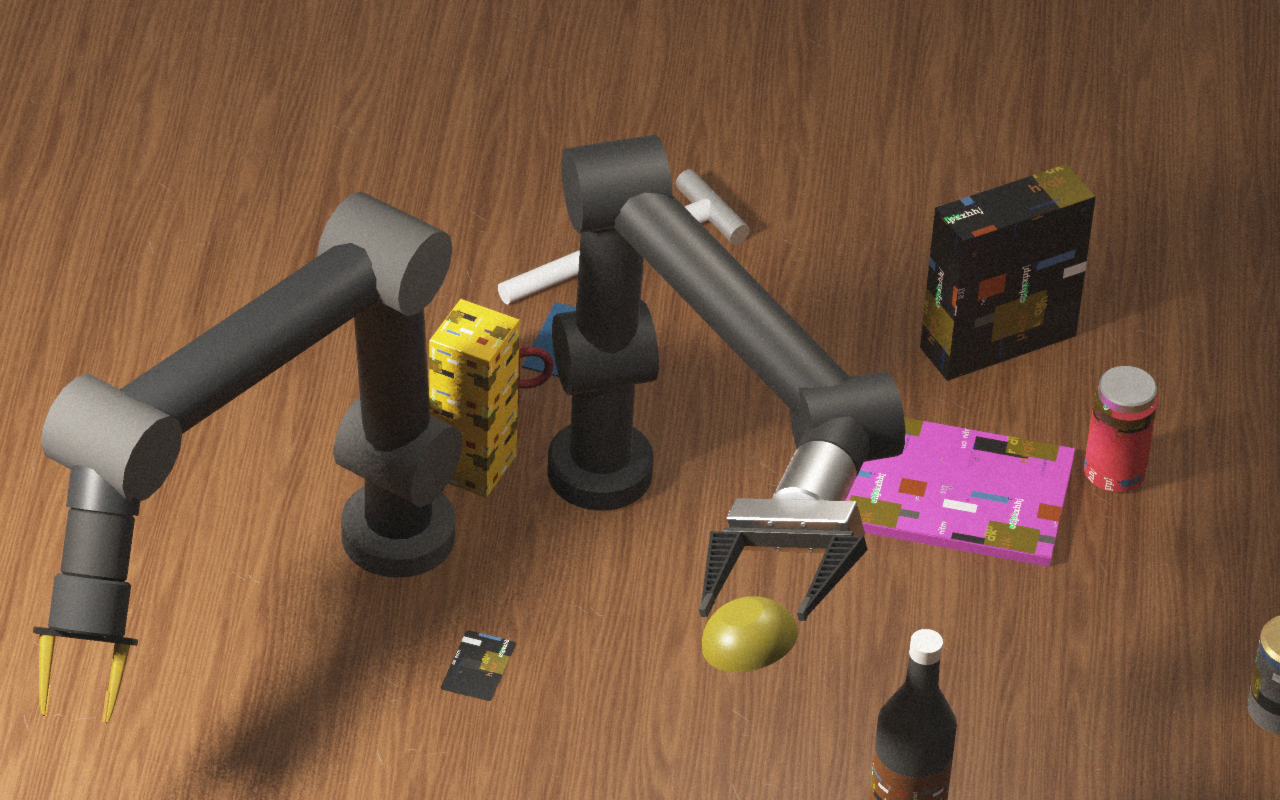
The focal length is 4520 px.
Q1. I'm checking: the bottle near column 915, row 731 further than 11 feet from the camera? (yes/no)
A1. yes

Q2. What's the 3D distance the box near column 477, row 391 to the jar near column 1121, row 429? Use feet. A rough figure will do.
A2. 2 feet or so.

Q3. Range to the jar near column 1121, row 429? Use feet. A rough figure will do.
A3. 16 feet.

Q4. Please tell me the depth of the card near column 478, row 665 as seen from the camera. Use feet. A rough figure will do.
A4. 15 feet, roughly.

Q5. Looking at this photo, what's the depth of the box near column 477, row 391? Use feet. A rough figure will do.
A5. 15 feet.

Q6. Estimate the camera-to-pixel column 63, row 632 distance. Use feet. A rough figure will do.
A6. Approximately 14 feet.

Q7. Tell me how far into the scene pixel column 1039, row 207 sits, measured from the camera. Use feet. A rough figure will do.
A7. Looks like 16 feet.

